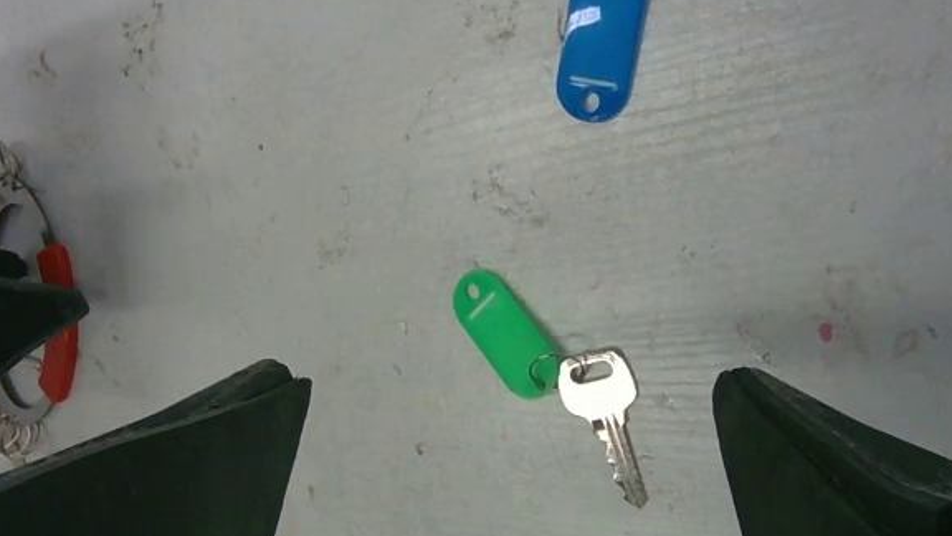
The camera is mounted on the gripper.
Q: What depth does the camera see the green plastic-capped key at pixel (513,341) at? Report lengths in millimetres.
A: It's roughly 241 mm from the lens.
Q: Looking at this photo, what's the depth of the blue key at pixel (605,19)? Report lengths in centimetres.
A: Roughly 20.9 cm from the viewpoint.
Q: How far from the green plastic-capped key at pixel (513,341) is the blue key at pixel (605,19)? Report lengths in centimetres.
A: It's about 10.5 cm.
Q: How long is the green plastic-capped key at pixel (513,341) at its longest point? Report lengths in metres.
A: Roughly 0.049 m.
